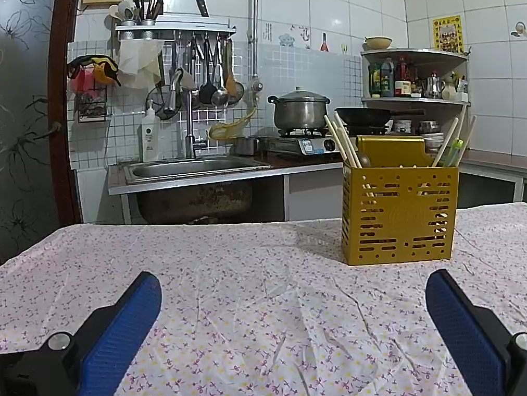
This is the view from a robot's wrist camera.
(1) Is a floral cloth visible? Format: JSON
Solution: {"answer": true}
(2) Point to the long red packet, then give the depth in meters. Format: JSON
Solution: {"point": null, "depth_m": null}
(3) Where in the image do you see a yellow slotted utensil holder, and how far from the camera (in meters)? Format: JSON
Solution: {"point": [399, 215], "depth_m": 0.400}
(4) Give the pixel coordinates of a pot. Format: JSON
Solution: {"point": [300, 110]}
